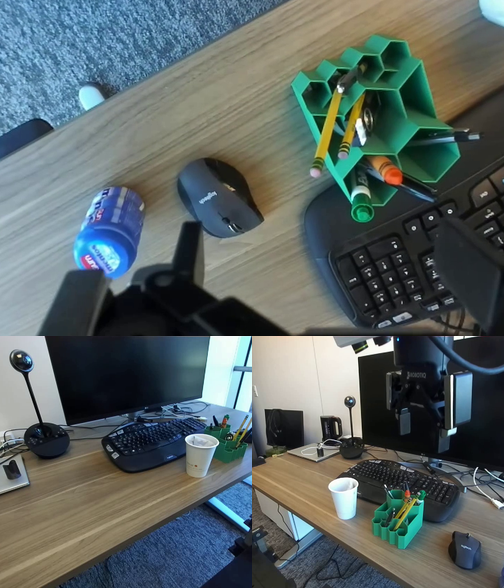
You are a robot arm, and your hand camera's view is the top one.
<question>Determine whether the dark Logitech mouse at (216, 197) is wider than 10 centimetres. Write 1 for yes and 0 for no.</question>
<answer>0</answer>
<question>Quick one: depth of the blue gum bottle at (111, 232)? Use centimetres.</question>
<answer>38.3 centimetres</answer>
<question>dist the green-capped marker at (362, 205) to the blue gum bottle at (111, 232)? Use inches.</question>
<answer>8.8 inches</answer>
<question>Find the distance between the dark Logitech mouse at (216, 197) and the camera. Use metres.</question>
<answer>0.439 metres</answer>
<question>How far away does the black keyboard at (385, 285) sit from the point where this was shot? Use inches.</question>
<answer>19.5 inches</answer>
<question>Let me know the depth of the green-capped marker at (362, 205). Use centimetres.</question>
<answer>36.4 centimetres</answer>
